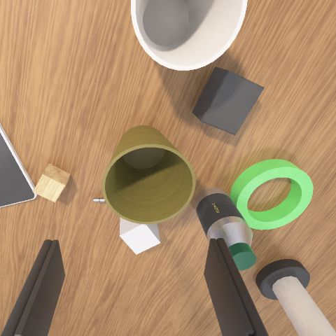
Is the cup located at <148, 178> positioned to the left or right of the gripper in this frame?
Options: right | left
right
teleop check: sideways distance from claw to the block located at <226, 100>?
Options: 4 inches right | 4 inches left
4 inches right
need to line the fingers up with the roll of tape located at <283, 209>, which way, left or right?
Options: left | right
right
